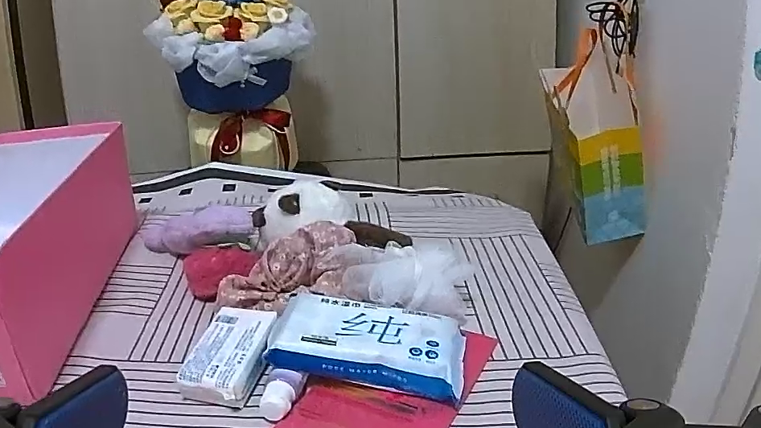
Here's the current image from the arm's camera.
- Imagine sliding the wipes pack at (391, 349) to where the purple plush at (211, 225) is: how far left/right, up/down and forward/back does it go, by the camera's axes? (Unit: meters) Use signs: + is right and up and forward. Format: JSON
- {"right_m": -0.131, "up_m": 0.077, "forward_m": 0.126}
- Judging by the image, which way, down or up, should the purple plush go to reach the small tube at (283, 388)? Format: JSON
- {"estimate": "down"}
